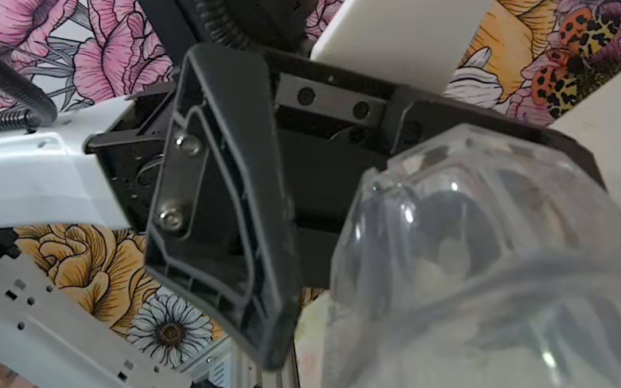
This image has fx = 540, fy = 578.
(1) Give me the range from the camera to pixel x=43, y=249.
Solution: ~752 millimeters
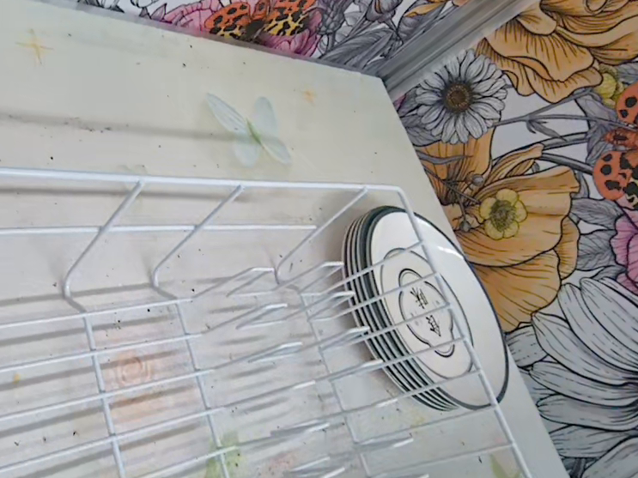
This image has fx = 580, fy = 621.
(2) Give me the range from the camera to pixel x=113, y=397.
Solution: ~377 millimeters
